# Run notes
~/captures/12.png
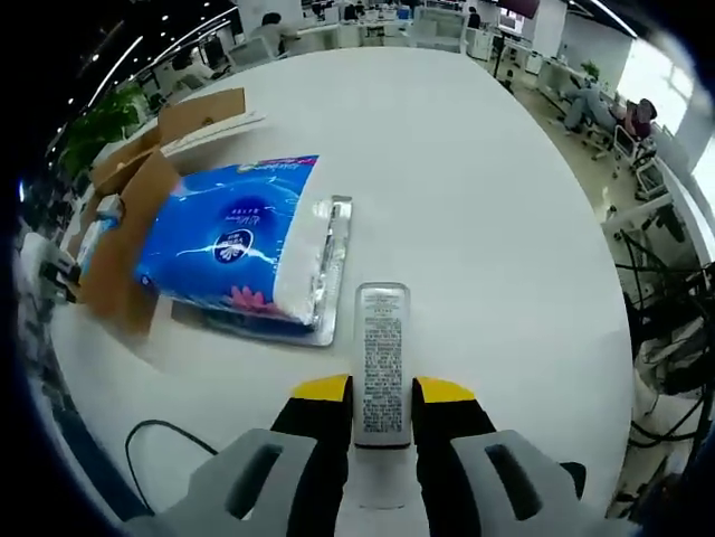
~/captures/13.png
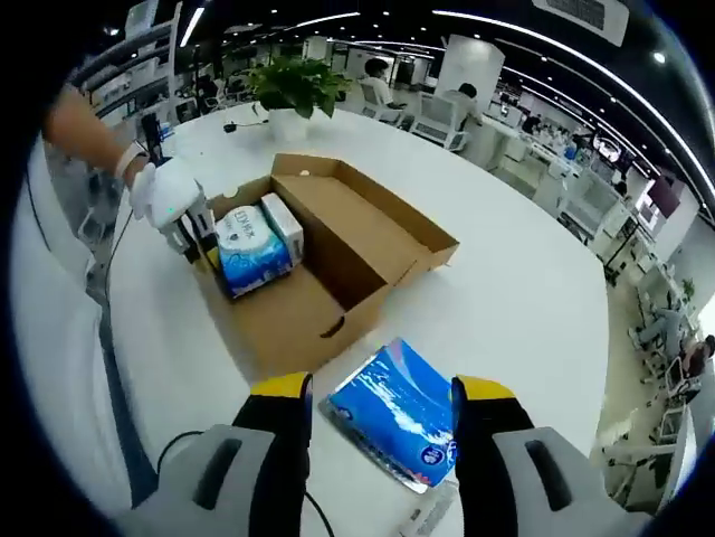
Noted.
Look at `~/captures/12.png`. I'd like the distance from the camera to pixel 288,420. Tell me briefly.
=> 6.7 cm, roughly.
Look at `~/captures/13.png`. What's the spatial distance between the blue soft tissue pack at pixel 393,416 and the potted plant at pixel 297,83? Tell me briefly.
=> About 82.0 cm apart.
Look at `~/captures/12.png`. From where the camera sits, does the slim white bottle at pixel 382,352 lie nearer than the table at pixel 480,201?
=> yes
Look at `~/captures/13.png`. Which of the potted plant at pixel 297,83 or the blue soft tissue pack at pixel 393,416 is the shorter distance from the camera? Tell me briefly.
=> The blue soft tissue pack sits closer.
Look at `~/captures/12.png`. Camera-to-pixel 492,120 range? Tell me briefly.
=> 25.5 cm or so.
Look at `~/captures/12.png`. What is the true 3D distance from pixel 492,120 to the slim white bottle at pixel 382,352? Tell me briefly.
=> It's about 34.0 cm.
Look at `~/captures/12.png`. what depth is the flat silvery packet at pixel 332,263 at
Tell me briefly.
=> It's about 15.5 cm away.
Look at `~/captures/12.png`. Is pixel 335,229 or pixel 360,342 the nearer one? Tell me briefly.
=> Closer: pixel 360,342
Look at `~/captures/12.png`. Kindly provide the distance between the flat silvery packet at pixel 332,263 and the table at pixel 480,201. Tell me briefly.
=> Around 13.6 cm.
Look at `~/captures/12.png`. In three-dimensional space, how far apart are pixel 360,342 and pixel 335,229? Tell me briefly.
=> It comes to 8.8 cm.
